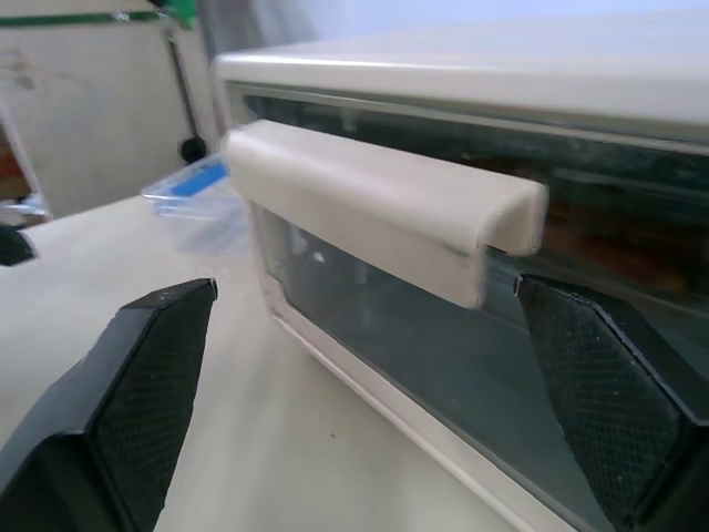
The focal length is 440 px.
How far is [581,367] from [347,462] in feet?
0.676

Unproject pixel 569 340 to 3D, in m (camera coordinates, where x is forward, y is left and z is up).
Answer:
(0.079, -0.040, -0.014)

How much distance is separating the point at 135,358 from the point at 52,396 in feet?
0.040

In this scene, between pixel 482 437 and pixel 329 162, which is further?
pixel 482 437

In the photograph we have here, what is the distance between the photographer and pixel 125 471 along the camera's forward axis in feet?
0.204

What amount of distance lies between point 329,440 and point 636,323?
23.2 centimetres

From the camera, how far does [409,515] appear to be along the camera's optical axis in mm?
218

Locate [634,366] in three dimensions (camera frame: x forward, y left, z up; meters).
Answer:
(0.064, -0.042, -0.015)

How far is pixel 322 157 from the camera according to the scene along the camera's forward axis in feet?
0.465

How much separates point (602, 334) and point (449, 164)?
61mm

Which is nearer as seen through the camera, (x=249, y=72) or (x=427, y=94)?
(x=427, y=94)

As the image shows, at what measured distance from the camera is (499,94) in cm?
11.0

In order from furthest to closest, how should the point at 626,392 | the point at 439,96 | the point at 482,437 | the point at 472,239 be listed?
the point at 482,437, the point at 439,96, the point at 472,239, the point at 626,392

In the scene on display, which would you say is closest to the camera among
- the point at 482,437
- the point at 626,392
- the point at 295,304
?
the point at 626,392

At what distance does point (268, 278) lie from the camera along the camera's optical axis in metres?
0.278

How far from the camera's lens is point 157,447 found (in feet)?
0.229

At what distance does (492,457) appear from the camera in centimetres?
18.2

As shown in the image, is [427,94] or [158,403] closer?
[158,403]

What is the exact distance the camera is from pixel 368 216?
0.383 ft

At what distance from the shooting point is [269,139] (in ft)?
0.552

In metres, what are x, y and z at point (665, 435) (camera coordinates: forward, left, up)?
(0.058, -0.043, -0.023)

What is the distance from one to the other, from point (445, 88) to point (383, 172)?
3.1cm

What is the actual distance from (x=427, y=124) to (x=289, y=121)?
87 millimetres
